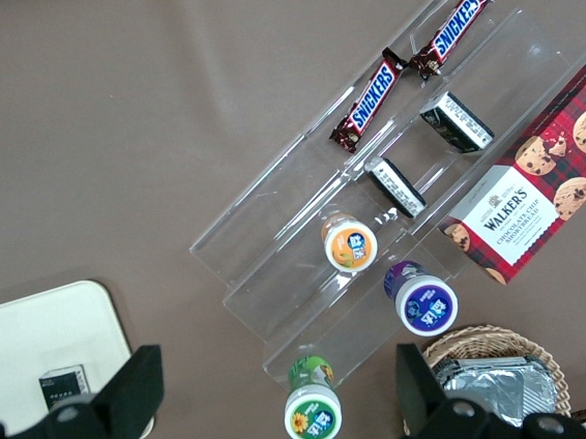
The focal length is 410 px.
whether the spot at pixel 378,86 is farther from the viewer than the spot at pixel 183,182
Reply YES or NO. NO
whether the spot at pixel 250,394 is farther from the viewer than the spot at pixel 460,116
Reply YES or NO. YES
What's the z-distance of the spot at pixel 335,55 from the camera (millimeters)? 543
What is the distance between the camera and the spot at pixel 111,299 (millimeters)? 586
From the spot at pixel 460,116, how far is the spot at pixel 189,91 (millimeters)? 344
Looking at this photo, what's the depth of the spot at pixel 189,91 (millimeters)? 550
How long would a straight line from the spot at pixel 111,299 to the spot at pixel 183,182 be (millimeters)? 192
